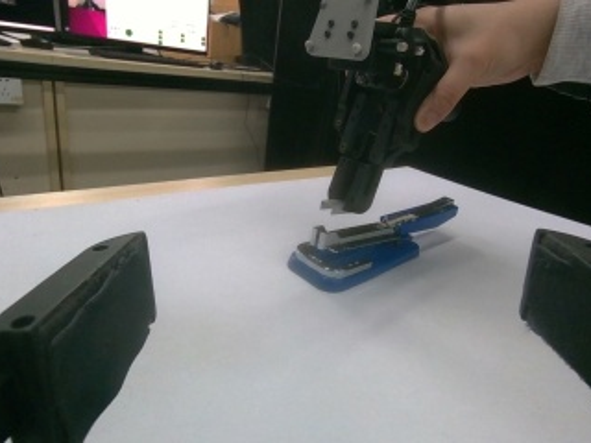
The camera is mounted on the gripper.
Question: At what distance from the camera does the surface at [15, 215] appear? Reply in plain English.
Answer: Maybe 360 mm.

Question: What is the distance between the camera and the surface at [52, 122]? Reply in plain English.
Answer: 1305 mm.

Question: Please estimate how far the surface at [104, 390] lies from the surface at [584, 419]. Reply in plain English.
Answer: Roughly 258 mm.

